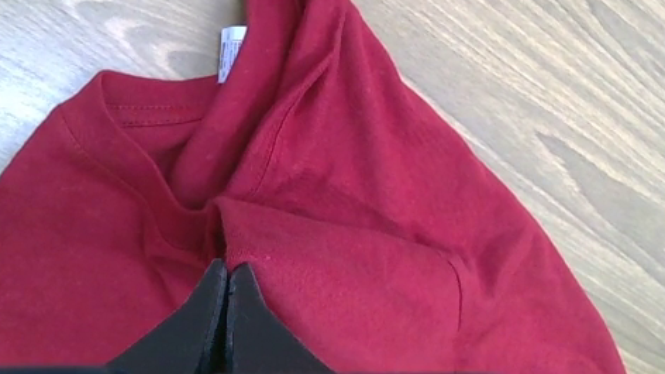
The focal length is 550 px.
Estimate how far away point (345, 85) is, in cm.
27.6
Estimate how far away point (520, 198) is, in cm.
33.5
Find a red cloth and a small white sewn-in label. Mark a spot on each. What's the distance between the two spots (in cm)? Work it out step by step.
Red cloth: pixel (307, 168), depth ≈ 27.5 cm
Small white sewn-in label: pixel (231, 34), depth ≈ 26.3 cm
Gap across the image ≈ 7.3 cm
Depth gap = 27.5 - 26.3 = 1.2 cm
Straight-line distance = sqrt(gap across the image^2 + depth gap^2) = sqrt(7.3^2 + 1.2^2) = 7.4 cm
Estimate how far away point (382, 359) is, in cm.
28.3
